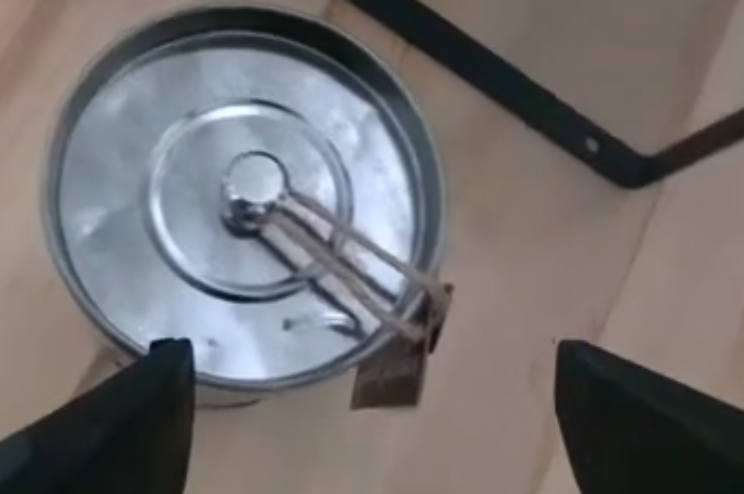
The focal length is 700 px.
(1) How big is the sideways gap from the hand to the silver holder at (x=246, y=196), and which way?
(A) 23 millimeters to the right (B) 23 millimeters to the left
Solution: B
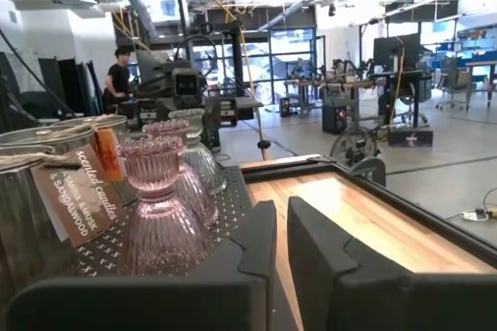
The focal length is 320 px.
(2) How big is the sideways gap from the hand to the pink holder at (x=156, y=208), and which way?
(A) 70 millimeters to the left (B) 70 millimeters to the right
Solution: A
